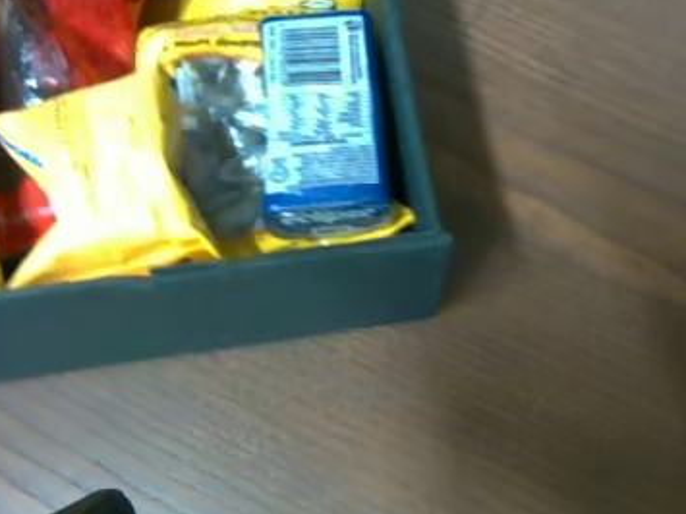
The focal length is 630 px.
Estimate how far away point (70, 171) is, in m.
0.188
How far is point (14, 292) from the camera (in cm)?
16.3
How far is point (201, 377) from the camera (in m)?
0.232
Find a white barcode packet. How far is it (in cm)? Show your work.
Location: (327, 178)
Edge pixels: (269, 126), (379, 122)
Apparent size = sqrt((379 - 269)^2 + (126 - 122)^2) = 110 px
Real size: about 3.5 cm
Depth = focal length * real size / apparent size = 630 * 3.5 / 110 = 20.0 cm
